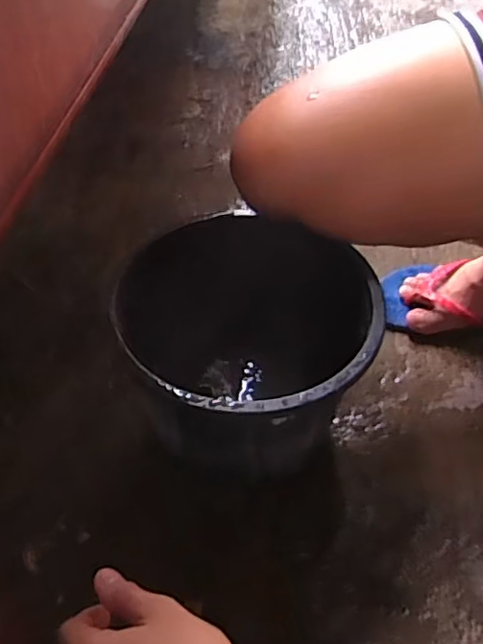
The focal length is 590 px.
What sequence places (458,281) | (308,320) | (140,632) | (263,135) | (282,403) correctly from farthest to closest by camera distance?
(458,281), (308,320), (263,135), (282,403), (140,632)

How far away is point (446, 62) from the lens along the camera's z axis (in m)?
0.527

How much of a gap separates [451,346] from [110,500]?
0.495 metres

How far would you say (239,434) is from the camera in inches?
21.73

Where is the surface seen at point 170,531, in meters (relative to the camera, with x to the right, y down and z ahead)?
(-0.080, 0.235, 0.650)

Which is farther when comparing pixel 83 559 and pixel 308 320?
pixel 308 320

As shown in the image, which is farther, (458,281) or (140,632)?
(458,281)

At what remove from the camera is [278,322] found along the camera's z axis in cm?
71.4

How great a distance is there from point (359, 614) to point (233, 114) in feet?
3.177

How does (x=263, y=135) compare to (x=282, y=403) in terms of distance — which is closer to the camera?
(x=282, y=403)

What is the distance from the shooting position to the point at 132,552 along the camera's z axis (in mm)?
633

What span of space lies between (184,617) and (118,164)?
3.020 feet

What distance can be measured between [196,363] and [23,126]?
12.79 inches

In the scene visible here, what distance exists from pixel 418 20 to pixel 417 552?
4.163 feet

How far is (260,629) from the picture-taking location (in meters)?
0.570

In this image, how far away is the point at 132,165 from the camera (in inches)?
43.98

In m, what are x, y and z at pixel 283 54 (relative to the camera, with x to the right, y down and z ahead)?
(0.094, -0.607, 1.349)

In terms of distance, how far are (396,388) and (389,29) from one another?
1.000 meters

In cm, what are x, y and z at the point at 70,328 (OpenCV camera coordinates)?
(-24.6, 1.0, 83.1)

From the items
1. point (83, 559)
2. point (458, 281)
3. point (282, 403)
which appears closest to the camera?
point (282, 403)

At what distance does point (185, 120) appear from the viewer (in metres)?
1.195

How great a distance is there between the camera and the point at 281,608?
588 millimetres

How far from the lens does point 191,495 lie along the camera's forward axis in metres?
0.678
